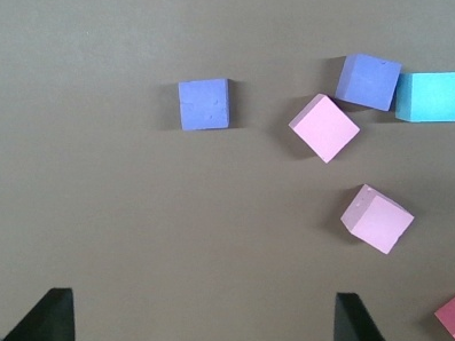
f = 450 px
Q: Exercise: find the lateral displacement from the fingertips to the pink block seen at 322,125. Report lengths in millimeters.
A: From here, 122 mm right.
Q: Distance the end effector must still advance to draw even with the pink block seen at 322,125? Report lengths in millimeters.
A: 402 mm in the pointing direction.
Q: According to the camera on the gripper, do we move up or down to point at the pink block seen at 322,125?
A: Shift up, then it points at the pink block seen at 322,125.
